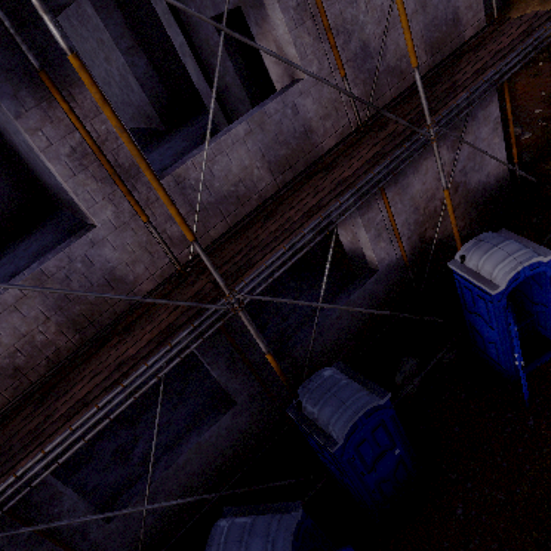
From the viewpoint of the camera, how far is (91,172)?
6.43 meters

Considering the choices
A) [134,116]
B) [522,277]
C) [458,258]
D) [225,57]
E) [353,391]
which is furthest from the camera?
[134,116]

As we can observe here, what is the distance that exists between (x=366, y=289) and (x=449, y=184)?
2903 mm

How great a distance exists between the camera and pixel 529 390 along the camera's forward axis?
7.90m

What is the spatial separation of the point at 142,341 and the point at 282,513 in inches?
110

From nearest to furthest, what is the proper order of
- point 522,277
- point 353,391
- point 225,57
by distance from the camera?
point 353,391, point 522,277, point 225,57

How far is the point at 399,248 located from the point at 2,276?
855 centimetres

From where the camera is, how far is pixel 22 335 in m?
6.37

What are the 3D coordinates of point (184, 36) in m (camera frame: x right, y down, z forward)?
(-1.86, -4.91, 10.55)

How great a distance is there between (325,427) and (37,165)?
27.5 ft

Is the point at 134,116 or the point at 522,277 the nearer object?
the point at 522,277

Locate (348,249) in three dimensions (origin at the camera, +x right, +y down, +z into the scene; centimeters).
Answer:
(175, -55, 1120)

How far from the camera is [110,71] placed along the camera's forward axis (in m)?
15.7

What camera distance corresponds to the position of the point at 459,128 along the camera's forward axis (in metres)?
10.2

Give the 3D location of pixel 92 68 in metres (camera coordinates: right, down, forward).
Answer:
(-5.99, -6.71, 16.75)

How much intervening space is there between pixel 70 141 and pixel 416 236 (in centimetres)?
698

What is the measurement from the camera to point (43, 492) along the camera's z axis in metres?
6.95

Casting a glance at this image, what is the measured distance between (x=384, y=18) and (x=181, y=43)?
4.52 m

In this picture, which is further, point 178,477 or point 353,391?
point 178,477

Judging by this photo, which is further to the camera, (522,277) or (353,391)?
(522,277)

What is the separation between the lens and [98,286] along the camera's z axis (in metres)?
6.78

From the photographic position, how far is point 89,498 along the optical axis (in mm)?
9818

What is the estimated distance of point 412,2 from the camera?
8.75 metres
